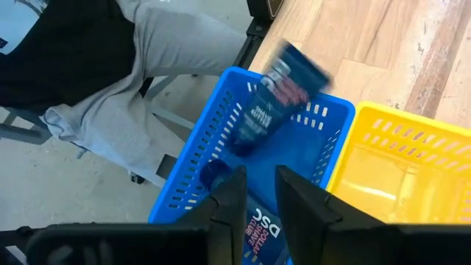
Suppose two copies of the yellow basket near (x=401, y=177) slid sideways at the same speed in opposite directions. Which way, right or left, is the one that exits the photo last going?
a. left
b. right
a.
Which way must the camera pan, right or left, for the yellow basket near (x=401, y=177) to leave the frame without ever passing the middle?
a. left
b. right
a.
